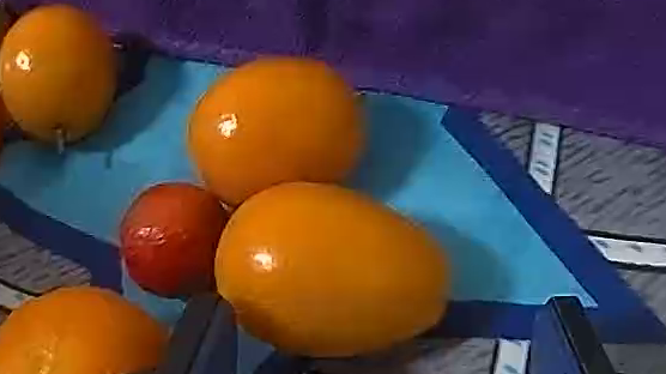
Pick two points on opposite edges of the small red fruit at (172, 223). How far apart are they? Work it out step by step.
Actual size ≈ 2.2 cm
Edges: (159, 294), (181, 182)
Size in the image = √((181 − 159)² + (294 − 182)²) = 114 px
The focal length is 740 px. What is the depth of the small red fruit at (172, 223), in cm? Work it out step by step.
Distance from the camera = focal length × actual size / size in the image = 740 × 2.2 / 114 = 14.3 cm
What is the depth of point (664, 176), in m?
0.150
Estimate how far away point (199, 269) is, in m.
0.133
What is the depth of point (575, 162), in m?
0.155
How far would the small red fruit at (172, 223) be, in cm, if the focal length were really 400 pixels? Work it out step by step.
Distance from the camera = focal length × actual size / size in the image = 400 × 2.2 / 114 = 7.7 cm
